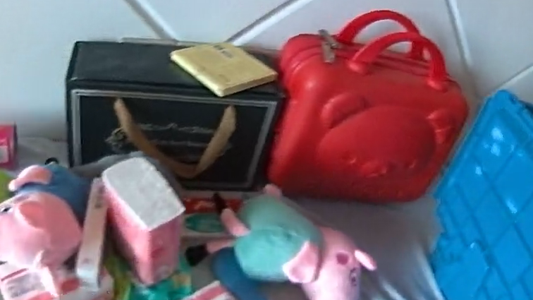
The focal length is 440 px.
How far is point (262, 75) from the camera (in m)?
0.559
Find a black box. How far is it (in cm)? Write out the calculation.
Location: (173, 109)
Opposite edges: (66, 93), (273, 134)
Size in pixels = sqrt((273 - 66)**2 + (134 - 93)**2) = 211 px
True size ~ 28.1 cm
Distance = focal length * true size / size in pixels = 440 * 28.1 / 211 = 58.6 cm
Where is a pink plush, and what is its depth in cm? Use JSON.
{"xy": [32, 231], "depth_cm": 38.8}
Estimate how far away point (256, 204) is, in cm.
54.9
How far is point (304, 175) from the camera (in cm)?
63.3
